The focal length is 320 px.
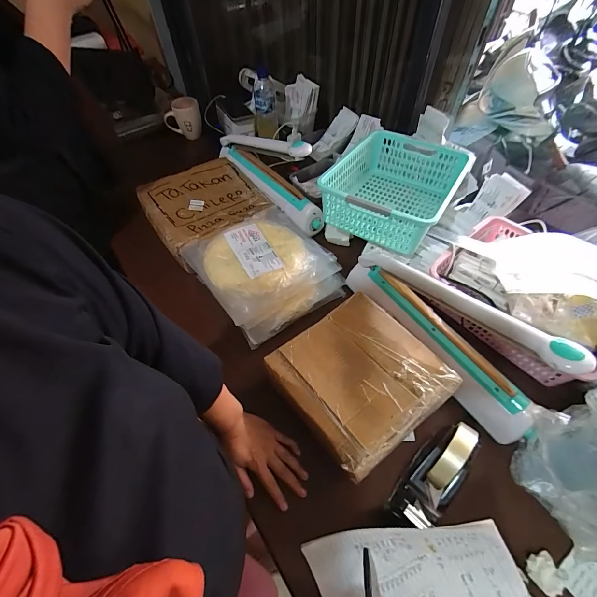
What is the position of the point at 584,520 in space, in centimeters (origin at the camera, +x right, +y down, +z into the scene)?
(36.2, 28.1, 40.1)

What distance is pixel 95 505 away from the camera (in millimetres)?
173

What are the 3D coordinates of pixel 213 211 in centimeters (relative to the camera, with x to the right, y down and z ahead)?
(-20.4, -20.8, 76.0)

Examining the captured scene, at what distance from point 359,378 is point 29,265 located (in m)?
0.439

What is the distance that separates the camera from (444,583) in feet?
1.348

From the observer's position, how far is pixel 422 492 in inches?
17.07

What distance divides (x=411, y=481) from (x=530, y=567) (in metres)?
0.178

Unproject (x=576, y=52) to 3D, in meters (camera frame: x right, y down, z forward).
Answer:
(1.222, -1.082, 1.389)

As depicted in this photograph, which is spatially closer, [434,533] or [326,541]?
[434,533]

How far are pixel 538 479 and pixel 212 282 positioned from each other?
0.601 metres

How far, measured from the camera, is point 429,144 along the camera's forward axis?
2.512 ft

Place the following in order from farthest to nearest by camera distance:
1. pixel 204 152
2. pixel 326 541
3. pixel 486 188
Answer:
pixel 204 152, pixel 486 188, pixel 326 541

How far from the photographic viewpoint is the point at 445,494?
17.06 inches

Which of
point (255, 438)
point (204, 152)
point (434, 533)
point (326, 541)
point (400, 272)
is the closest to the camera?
point (434, 533)

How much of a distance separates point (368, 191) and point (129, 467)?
75.7 cm

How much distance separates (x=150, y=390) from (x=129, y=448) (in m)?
0.044

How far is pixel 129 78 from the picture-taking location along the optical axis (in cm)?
101.1

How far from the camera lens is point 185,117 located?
40.21 inches

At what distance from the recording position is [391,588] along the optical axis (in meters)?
0.416

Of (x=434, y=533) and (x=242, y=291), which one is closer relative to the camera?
(x=434, y=533)

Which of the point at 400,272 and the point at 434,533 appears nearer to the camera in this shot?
the point at 434,533

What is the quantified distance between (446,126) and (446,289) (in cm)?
48.0

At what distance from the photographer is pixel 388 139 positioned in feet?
2.553
